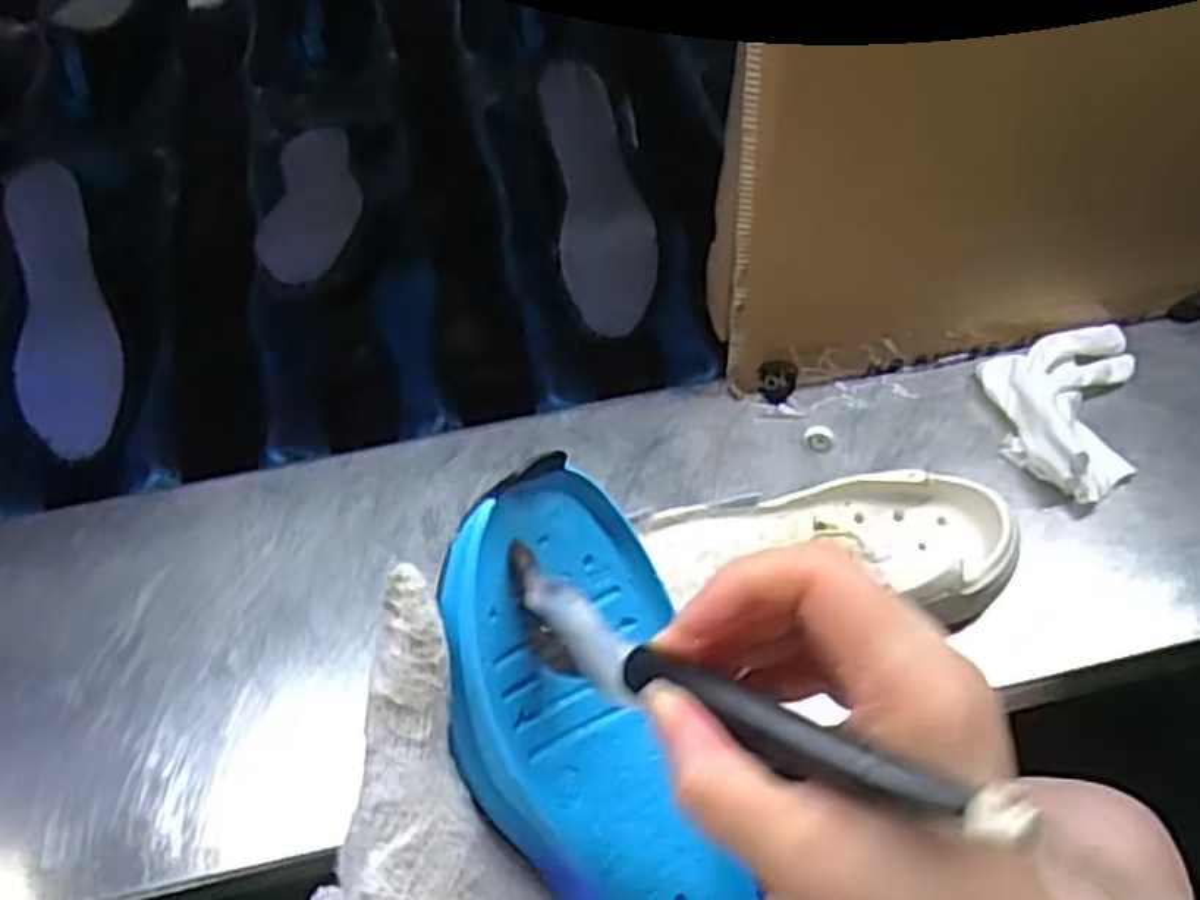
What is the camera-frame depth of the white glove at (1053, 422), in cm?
63.2
